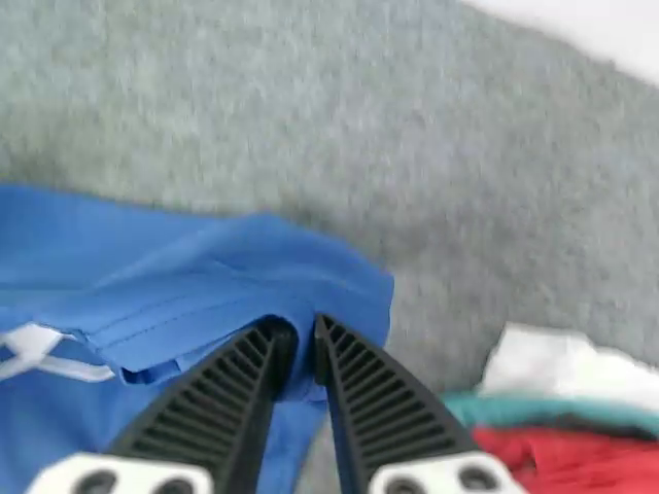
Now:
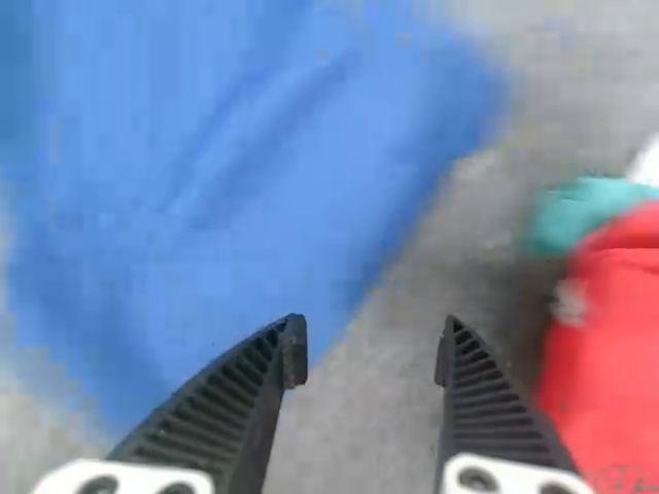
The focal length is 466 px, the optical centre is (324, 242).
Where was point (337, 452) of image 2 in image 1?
out of view
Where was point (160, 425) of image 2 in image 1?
on the gripper
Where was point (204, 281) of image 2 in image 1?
out of view
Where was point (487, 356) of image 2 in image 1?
on the gripper
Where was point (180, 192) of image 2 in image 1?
hidden
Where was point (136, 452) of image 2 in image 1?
on the gripper
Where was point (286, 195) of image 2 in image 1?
hidden
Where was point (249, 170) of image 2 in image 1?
hidden
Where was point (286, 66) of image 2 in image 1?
hidden
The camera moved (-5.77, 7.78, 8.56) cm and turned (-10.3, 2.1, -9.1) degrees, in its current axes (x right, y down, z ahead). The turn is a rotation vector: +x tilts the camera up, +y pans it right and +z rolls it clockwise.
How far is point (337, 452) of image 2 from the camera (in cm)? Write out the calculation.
In image 1: out of view, so can't triangulate
Estimated depth ~ 21.7 cm
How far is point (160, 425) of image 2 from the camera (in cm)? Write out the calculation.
In image 1: it moves with the camera, so can't triangulate
Estimated depth ~ 8.7 cm
